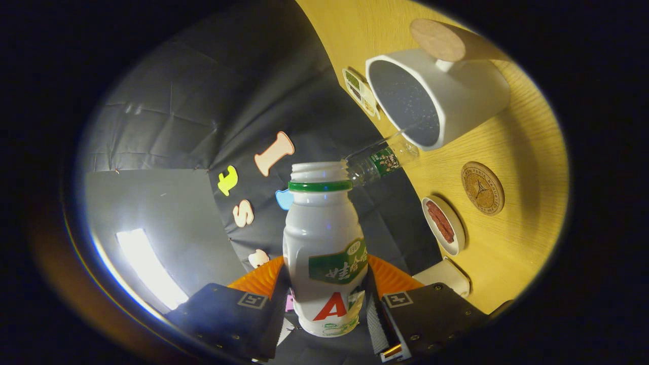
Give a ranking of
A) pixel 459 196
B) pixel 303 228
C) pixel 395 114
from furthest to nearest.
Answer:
pixel 459 196 → pixel 395 114 → pixel 303 228

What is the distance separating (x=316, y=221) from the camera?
0.286 ft

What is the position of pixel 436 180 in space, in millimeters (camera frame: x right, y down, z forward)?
(243, -23, 320)

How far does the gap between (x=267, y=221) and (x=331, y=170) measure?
98.6cm

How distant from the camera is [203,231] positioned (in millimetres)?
1053

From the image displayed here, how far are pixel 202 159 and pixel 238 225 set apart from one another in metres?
0.638

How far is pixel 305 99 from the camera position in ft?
2.659

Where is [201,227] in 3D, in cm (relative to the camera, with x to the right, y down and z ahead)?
(-106.0, 37.1, 104.5)

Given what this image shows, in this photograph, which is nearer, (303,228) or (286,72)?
(303,228)

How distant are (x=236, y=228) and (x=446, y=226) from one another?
4.165 ft

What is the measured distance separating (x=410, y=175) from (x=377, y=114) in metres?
0.258

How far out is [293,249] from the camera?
0.088 meters

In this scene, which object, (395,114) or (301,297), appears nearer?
(301,297)

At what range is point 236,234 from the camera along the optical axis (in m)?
1.089

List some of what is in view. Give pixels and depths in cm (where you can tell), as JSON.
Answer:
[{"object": "wooden table", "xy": [527, 132]}, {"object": "white juice bottle", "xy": [324, 243], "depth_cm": 8.4}, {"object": "clear plastic bottle", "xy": [381, 161]}, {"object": "small packet", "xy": [360, 91], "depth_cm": 40.1}, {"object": "plain cork coaster", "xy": [482, 188]}, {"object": "white block", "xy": [446, 277], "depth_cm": 32.1}]

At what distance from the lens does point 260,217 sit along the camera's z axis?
0.985 m

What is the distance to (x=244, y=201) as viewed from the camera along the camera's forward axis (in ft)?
3.358

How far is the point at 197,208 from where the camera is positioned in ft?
3.473
